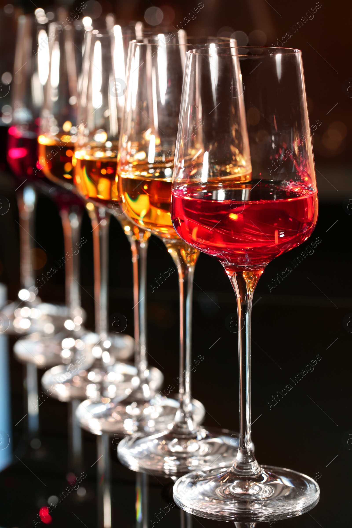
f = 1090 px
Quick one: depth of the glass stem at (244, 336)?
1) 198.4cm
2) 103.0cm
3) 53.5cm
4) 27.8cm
3) 53.5cm

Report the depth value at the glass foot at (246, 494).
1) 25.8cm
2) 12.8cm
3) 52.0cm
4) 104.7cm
3) 52.0cm

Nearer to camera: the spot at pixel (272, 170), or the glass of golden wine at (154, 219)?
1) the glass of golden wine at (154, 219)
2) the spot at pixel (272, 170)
2) the spot at pixel (272, 170)

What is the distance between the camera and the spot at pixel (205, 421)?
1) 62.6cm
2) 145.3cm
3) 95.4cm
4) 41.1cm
1) 62.6cm

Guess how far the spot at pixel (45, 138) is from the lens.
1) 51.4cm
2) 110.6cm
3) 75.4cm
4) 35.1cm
3) 75.4cm

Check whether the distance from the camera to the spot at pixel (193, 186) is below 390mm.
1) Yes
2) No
2) No

